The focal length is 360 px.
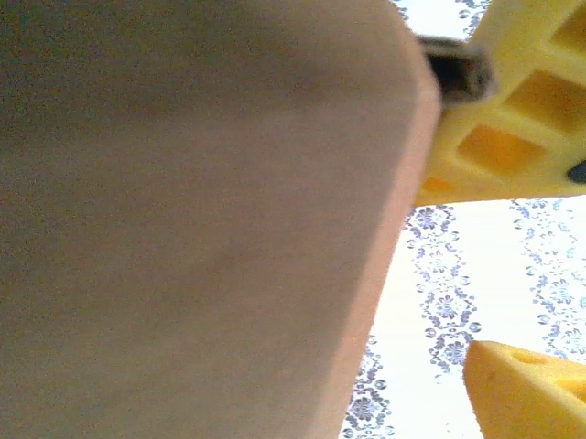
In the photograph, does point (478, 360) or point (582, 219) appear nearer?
point (478, 360)

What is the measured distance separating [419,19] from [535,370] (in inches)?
22.18

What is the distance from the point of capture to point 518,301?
0.447 meters

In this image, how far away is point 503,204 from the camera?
46.2 cm

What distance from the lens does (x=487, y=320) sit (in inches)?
17.92

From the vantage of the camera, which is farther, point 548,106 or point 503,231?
point 503,231

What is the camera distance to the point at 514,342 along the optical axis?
445 millimetres

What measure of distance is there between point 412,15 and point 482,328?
1.465 feet

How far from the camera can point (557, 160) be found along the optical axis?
5.1cm

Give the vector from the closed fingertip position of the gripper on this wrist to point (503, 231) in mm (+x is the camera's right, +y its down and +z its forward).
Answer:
(269, -24, 366)

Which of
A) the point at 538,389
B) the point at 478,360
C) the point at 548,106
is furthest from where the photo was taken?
the point at 478,360

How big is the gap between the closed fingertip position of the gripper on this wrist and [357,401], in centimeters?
45.7

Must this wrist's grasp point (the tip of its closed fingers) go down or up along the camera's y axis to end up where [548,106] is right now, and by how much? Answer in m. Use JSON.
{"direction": "up", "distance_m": 0.050}

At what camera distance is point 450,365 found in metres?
0.463

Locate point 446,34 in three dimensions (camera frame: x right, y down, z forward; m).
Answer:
(0.216, -0.267, 0.502)

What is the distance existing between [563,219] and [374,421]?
0.354 metres

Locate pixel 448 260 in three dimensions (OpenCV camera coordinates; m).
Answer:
(0.205, 0.049, 0.475)

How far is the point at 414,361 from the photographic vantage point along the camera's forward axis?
47.5cm

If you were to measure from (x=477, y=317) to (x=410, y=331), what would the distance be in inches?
3.37

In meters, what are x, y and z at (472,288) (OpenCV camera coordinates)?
(0.232, 0.084, 0.464)

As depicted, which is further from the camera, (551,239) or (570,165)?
(551,239)

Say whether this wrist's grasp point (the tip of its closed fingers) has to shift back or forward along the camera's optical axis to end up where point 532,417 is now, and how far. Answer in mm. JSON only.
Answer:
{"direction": "back", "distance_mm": 24}

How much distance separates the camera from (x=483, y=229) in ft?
1.529

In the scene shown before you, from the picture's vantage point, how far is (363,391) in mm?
490

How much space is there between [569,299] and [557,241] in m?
0.071

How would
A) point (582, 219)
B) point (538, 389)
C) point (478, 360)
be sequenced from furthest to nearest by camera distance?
point (582, 219) > point (478, 360) > point (538, 389)
